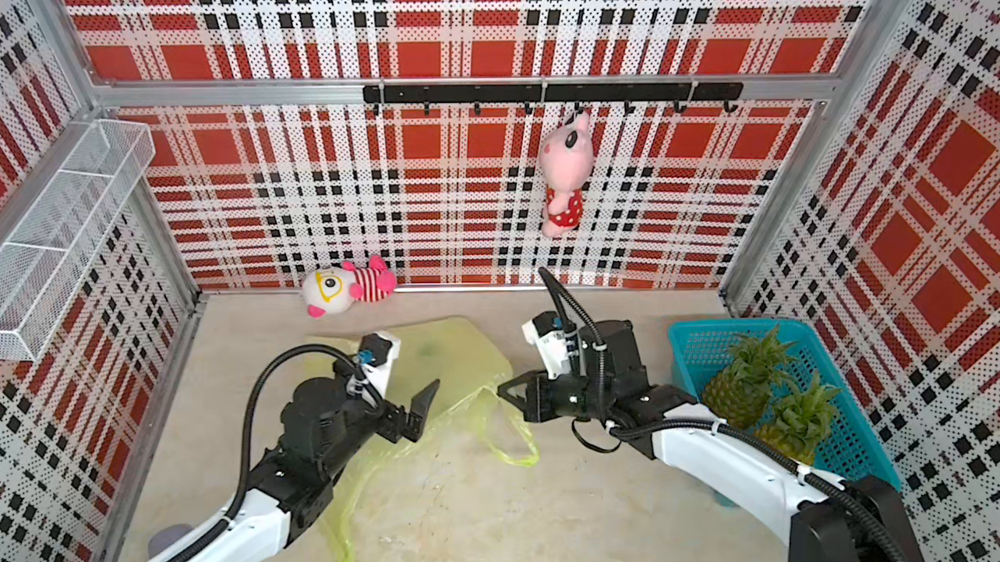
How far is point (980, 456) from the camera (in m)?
0.713
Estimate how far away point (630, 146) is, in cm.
102.1
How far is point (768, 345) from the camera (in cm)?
87.1
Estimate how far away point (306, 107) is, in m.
0.960
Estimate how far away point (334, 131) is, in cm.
99.5
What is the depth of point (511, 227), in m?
1.183
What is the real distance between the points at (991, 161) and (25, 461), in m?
1.297
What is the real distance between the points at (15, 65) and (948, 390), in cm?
132.5
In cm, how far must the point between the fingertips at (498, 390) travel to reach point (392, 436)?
20.0
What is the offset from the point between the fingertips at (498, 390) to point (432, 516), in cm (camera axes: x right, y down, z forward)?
-9.9, 20.6, 5.8
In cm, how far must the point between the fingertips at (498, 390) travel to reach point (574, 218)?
36.6
